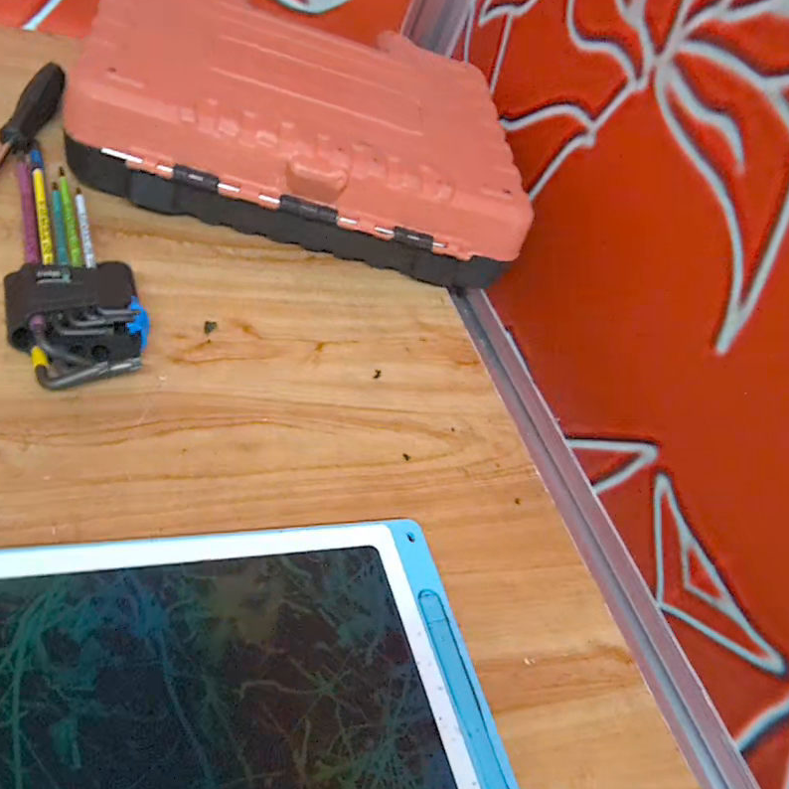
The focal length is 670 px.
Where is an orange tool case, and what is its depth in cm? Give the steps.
Location: (245, 121)
Opposite edges: (78, 60), (520, 185)
Apparent span = √((520 − 78)² + (185 − 60)²) = 459 px
Real span ≈ 25.3 cm
Depth = focal length × real span ÷ apparent span = 670 × 25.3 ÷ 459 = 36.9 cm
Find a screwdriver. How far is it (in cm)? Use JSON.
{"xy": [40, 96], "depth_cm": 38.3}
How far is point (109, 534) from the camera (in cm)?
25.8
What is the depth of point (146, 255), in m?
0.35
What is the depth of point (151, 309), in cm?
33.3
